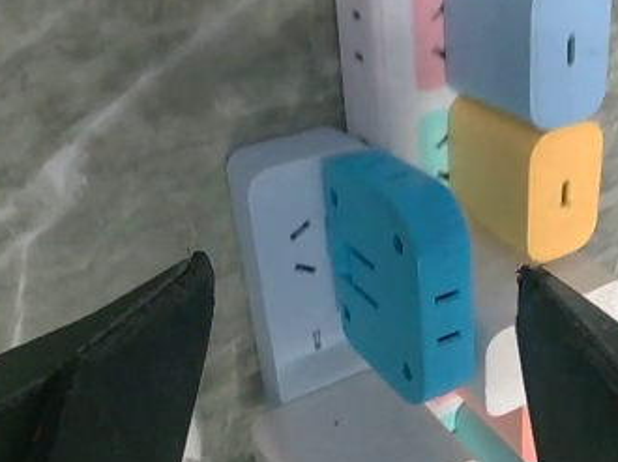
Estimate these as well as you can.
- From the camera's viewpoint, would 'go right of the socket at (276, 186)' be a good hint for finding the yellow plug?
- yes
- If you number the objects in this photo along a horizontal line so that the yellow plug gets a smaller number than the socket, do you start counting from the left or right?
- right
